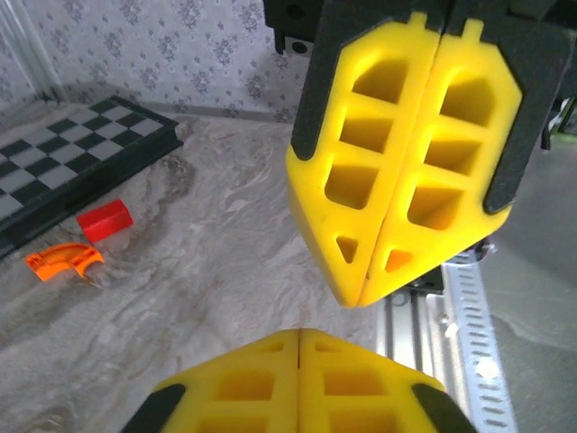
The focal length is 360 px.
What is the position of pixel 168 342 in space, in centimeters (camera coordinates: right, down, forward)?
(-13.3, 13.4, 37.6)

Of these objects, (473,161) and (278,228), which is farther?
(278,228)

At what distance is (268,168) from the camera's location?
584mm

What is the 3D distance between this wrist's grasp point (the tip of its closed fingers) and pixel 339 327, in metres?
0.31

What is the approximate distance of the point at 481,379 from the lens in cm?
35.1

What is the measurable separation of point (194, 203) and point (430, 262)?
0.48 metres

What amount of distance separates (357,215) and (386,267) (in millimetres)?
15

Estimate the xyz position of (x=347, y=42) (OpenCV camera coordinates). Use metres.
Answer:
(0.012, -0.038, 0.076)

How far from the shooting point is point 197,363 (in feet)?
1.18

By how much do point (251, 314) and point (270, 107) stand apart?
48.9 centimetres

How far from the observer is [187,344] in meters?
0.37

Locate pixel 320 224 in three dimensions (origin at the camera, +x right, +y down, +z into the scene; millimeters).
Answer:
(6, 2, 80)

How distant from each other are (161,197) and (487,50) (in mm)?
517

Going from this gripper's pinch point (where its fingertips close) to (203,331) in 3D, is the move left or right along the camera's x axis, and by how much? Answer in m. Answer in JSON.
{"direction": "left", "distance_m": 0.099}

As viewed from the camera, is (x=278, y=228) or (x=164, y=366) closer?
(x=164, y=366)

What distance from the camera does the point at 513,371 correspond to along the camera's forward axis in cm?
35.7

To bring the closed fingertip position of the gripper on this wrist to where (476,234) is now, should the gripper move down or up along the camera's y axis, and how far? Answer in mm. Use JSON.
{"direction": "up", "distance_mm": 31}

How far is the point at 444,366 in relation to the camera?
1.181ft

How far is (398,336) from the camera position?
38.3cm

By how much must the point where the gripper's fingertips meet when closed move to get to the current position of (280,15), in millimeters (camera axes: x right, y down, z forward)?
(-5, -98, 17)

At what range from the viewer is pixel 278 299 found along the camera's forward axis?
41.2 centimetres

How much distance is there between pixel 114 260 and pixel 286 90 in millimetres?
463

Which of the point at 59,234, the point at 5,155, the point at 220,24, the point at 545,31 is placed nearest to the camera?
the point at 545,31

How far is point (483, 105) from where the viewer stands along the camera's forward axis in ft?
0.25

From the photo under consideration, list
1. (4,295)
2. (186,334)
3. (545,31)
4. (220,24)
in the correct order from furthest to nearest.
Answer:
(220,24)
(4,295)
(186,334)
(545,31)

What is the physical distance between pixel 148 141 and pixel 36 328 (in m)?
0.31

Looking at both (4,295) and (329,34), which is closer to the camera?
(329,34)
